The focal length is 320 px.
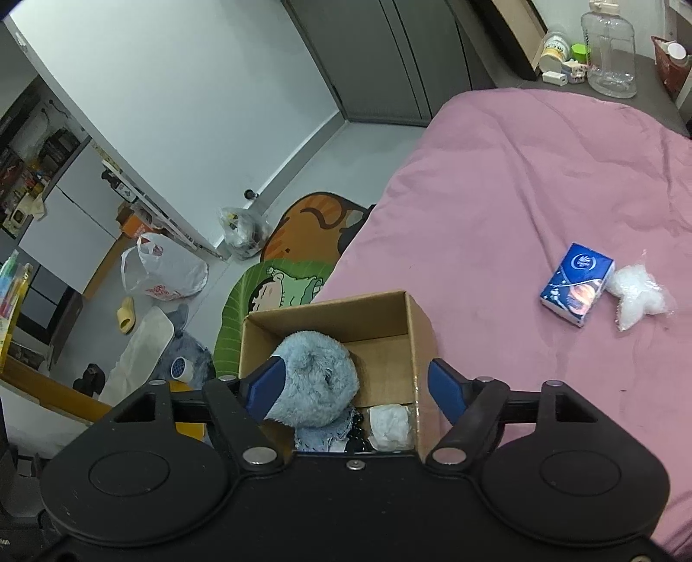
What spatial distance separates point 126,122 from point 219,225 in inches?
22.17

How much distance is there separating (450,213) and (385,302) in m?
0.178

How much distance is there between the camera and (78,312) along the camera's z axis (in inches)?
67.55

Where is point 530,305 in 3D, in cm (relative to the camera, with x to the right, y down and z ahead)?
(17.0, 2.0, 28.0)

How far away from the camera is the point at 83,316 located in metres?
1.654

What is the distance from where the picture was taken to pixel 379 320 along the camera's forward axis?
0.930 ft

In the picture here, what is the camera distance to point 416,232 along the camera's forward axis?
1.234 feet

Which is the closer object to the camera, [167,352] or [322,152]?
[167,352]

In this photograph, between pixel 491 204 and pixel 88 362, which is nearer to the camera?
pixel 491 204

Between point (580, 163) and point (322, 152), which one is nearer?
point (580, 163)

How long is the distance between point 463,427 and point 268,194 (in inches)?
53.10

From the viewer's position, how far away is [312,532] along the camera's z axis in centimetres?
3.8

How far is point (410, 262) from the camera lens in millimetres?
360

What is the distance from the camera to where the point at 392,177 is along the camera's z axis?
0.451m

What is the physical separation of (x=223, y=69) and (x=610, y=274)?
1273 mm

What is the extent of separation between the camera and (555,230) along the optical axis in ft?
0.987

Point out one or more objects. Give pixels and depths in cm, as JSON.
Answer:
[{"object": "box", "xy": [415, 333], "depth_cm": 22.4}, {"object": "blue tissue pack", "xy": [578, 290], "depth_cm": 24.1}, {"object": "blue plush", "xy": [314, 376], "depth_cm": 24.7}, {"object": "white wad", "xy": [389, 426], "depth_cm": 25.4}]

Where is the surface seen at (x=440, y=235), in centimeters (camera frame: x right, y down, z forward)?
(9.8, -5.6, 36.2)
